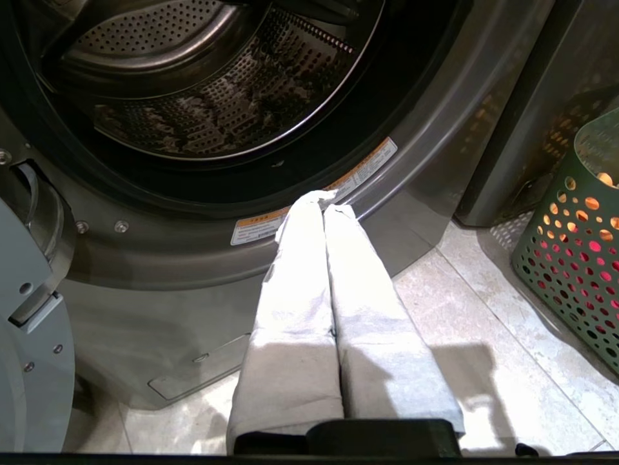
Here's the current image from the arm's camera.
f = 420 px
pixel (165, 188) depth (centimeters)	40
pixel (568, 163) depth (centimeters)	63
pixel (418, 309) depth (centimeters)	81
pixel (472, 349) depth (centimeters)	77
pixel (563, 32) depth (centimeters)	54
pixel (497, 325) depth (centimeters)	80
